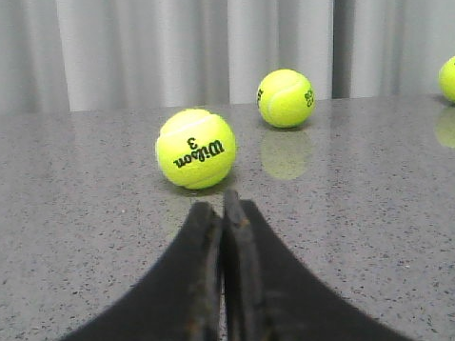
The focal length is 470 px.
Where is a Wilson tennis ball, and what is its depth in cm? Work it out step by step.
Pixel: (195, 150)
Edge pixels: (155, 149), (236, 149)
Apparent span = 236 − 155 = 81 px
True span ≈ 6.7 cm
Distance from the camera = focal length × true span / apparent span = 470 × 6.7 / 81 = 38.9 cm
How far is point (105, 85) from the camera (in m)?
0.676
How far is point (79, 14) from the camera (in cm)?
63.4
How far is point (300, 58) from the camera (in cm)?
67.3
